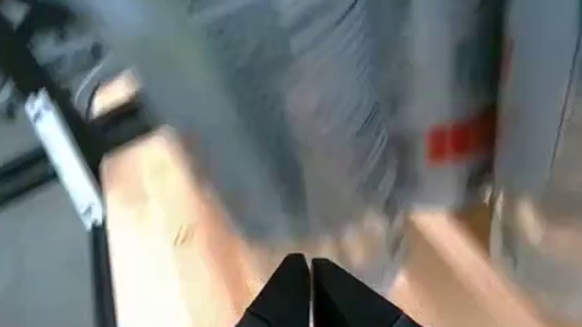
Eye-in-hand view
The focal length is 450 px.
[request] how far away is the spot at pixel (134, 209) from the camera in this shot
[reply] 0.476 m
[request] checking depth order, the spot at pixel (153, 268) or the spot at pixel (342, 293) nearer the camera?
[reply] the spot at pixel (342, 293)
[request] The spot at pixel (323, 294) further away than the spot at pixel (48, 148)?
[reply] no
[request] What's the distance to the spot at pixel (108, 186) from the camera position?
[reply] 0.514 m
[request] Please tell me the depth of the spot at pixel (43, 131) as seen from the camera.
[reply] 0.482 m
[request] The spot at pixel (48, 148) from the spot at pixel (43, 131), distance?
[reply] 0.019 m
